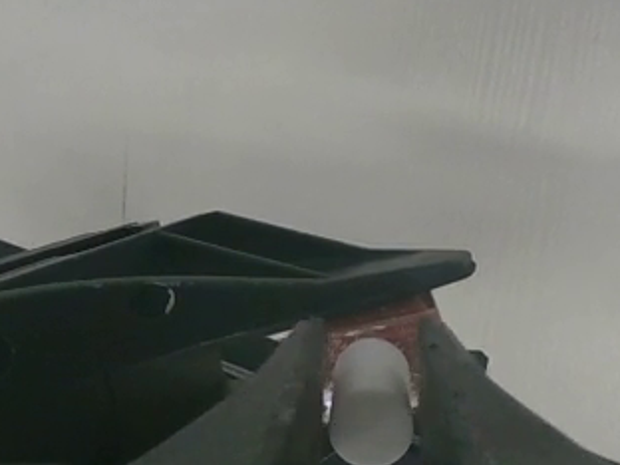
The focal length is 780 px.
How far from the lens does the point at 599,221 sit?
1.225 ft

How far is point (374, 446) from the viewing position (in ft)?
0.482

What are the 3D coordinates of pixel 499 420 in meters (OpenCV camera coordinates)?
(0.023, 0.023, 0.092)

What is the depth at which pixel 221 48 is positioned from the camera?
475mm

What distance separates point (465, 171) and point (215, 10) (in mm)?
183

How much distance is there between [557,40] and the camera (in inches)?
14.56

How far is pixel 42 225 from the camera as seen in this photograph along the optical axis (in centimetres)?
58.6

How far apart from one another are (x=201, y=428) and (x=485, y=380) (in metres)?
0.040

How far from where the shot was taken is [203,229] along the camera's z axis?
21.4 centimetres

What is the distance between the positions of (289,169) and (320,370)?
334 millimetres

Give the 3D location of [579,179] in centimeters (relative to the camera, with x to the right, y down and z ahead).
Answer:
(13.4, -2.6, 37.5)

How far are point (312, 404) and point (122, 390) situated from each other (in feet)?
0.257

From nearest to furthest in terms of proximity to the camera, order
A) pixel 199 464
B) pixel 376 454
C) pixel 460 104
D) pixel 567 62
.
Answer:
pixel 199 464, pixel 376 454, pixel 567 62, pixel 460 104

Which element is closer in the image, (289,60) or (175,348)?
(175,348)

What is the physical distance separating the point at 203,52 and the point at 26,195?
0.645 ft

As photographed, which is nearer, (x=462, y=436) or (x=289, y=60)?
(x=462, y=436)

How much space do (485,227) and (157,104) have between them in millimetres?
230

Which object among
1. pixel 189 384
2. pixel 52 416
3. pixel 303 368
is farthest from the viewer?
pixel 189 384

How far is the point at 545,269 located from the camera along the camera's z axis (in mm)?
392

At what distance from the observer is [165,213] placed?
0.521 metres

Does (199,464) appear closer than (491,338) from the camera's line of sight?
Yes

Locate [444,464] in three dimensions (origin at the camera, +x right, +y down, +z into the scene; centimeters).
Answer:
(1.8, 3.0, 10.0)

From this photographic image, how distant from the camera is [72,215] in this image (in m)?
0.568
